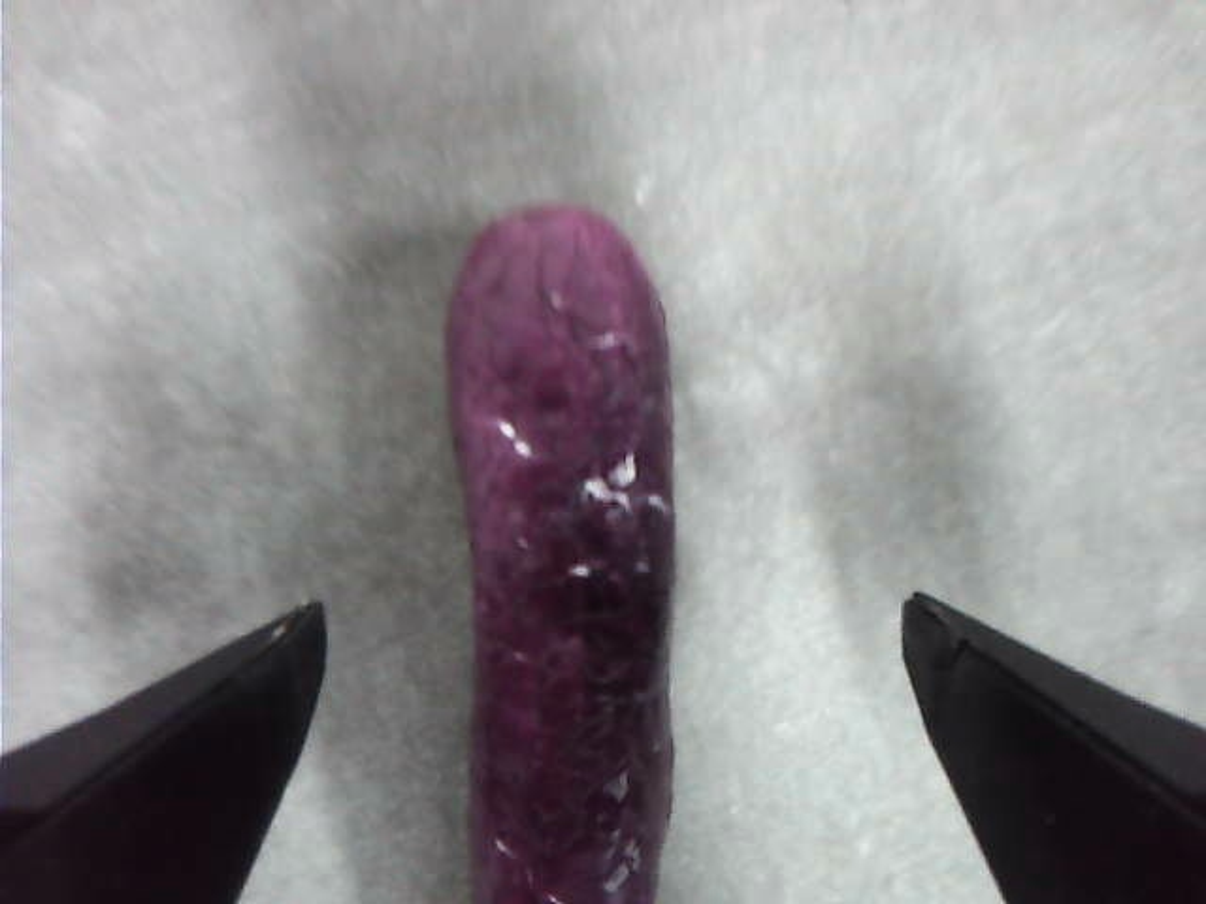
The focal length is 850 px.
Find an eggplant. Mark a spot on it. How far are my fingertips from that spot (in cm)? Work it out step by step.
Where the fingertips would meet: pixel (616, 625), depth: about 13.3 cm
Eggplant: pixel (568, 567), depth: about 13.5 cm
Ahead = object depth - fingertip depth = 13.5 - 13.3 = 0.2 cm
Right of the fingertips: about -0.8 cm
Down from the fingertips: about -0.9 cm
Total distance = sqrt(ahead^2 + right^2 + down^2) = sqrt(0.2^2 + (-0.8)^2 + (-0.9)^2) = 1.2 cm
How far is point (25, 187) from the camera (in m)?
0.18
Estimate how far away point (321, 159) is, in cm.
18.5
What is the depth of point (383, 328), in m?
0.18
